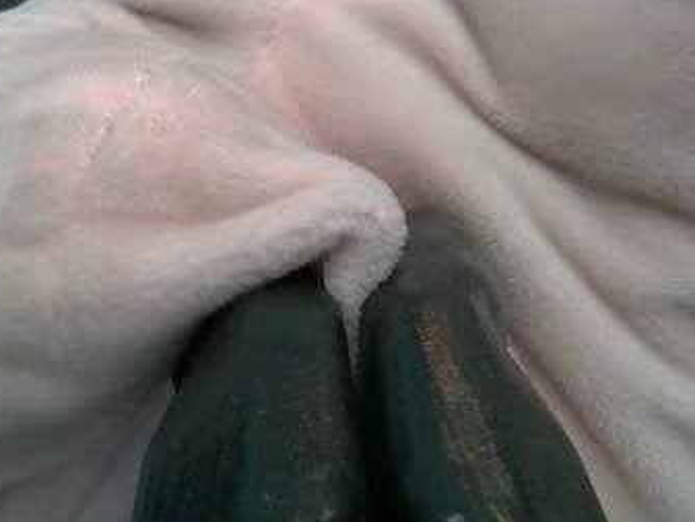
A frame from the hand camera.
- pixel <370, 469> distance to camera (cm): 6.7
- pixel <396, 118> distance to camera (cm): 10.7
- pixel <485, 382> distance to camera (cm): 6.8
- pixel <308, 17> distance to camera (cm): 11.2
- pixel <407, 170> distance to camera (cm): 10.6
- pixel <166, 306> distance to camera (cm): 7.2
